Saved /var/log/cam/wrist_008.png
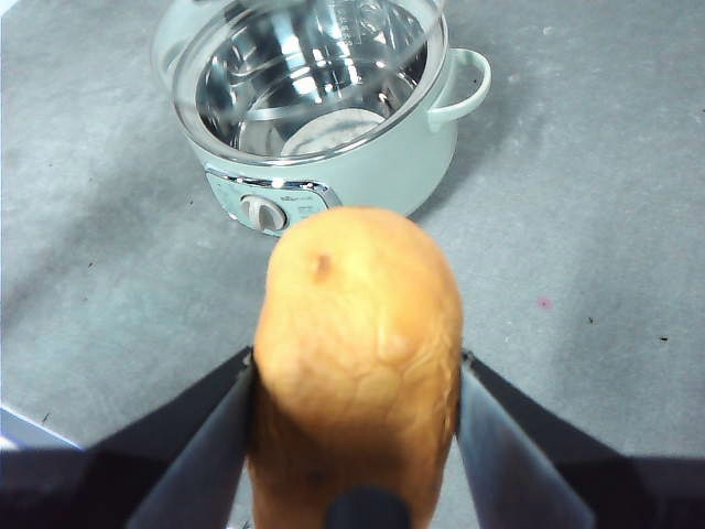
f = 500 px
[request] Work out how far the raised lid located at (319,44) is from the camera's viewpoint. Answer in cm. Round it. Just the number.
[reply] 48
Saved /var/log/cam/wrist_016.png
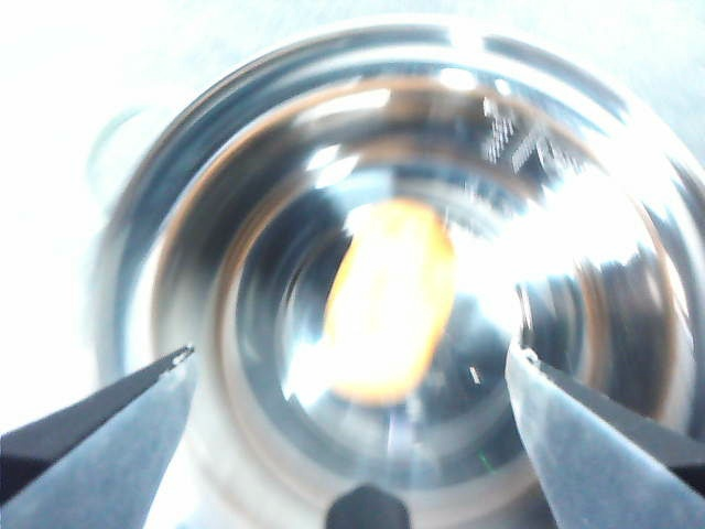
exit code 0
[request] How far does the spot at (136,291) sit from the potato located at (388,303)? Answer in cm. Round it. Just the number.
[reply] 11
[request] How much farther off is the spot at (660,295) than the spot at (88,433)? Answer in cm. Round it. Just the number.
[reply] 12
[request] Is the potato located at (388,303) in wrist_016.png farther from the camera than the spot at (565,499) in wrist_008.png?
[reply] Yes
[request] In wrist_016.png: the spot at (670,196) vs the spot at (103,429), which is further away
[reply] spot at (670,196)
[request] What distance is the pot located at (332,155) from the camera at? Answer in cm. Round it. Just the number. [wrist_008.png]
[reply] 36
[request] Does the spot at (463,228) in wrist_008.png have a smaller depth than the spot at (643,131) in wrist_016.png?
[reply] No
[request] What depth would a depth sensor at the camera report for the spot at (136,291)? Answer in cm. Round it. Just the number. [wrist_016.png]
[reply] 19
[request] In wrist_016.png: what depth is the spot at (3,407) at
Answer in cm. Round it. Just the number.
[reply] 32
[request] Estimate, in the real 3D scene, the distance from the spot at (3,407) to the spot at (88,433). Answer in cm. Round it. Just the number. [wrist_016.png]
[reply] 32
